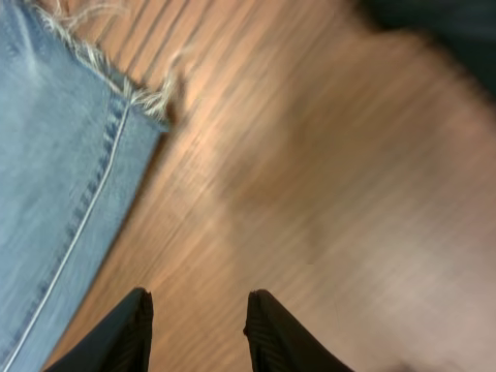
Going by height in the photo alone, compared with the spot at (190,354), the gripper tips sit higher.
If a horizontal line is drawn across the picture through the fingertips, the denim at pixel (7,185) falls above it.
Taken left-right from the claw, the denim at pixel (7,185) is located 4.7 in left.
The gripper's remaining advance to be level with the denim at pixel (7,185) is 4.6 in.
